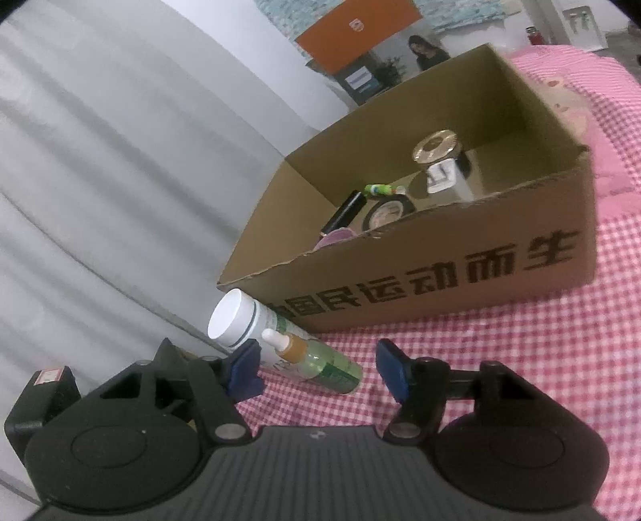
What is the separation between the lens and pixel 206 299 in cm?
120.6

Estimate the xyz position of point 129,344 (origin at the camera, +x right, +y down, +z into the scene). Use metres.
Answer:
(-0.722, 0.272, 0.960)

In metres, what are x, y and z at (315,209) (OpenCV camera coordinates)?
(-0.004, -0.090, 0.415)

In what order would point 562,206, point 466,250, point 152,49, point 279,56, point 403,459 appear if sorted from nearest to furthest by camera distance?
point 403,459 → point 562,206 → point 466,250 → point 152,49 → point 279,56

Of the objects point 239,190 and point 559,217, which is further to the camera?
point 239,190

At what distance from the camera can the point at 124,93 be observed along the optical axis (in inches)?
38.12

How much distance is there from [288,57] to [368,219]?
5.243 ft

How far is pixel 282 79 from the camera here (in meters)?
1.32

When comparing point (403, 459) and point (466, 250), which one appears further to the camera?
point (466, 250)

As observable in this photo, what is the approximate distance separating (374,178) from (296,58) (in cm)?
158.6

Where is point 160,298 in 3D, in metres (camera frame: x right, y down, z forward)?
(-0.619, 0.098, 1.061)

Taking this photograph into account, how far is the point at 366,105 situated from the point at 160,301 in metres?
1.06

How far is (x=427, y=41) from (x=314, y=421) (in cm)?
119.2

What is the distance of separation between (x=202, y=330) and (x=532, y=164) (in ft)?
3.98

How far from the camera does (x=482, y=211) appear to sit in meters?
0.13

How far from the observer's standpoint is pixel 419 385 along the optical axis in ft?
0.25

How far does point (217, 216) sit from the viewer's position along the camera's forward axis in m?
1.29

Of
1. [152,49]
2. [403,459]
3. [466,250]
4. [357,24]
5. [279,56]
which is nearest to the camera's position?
[403,459]

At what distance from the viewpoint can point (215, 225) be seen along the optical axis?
50.55 inches

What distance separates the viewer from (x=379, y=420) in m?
0.21

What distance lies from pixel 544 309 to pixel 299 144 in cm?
153.1

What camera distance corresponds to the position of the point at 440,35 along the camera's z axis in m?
1.16

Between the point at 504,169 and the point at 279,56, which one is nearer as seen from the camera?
the point at 504,169
